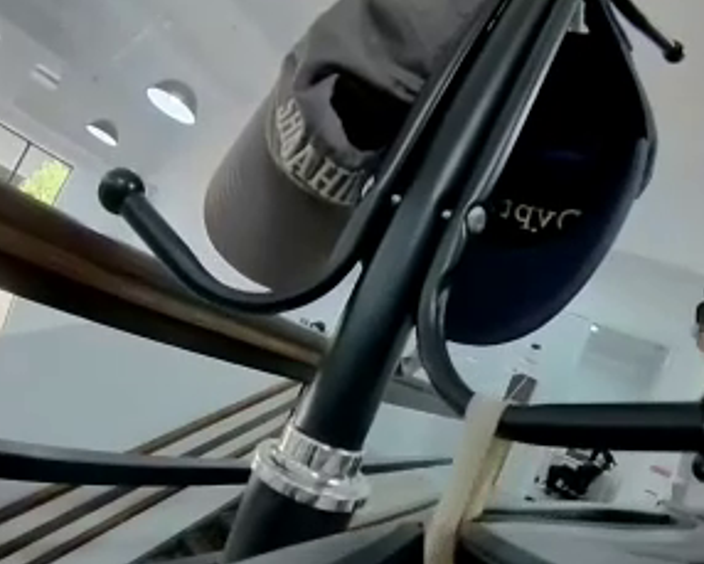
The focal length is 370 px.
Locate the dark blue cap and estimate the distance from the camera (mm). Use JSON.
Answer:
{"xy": [594, 151], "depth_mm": 161}

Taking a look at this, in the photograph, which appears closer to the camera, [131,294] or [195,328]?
[131,294]

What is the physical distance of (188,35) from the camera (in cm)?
371.4

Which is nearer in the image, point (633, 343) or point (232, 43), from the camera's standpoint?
point (633, 343)

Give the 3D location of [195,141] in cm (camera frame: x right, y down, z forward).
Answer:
(-228.4, -203.9, 535.5)

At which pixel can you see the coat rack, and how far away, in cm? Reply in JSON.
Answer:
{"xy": [422, 227], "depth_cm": 15.0}

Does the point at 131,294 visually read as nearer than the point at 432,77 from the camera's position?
No

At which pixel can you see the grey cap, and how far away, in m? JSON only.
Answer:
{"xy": [311, 151], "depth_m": 0.187}

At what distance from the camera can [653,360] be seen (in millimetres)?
3059

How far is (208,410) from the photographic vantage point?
89.01 inches

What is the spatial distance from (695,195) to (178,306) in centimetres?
261.5

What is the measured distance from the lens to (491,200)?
152 millimetres

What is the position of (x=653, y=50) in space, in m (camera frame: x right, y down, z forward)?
(1.876, -1.654, 1.815)

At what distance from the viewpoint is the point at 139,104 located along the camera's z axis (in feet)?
15.714

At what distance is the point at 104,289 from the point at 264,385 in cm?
242.6

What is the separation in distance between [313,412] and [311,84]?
0.153 metres

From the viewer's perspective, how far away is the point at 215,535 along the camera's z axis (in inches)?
78.07

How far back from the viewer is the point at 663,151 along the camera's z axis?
6.149ft

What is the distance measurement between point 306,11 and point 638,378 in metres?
4.966

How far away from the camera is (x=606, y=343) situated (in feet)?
11.158
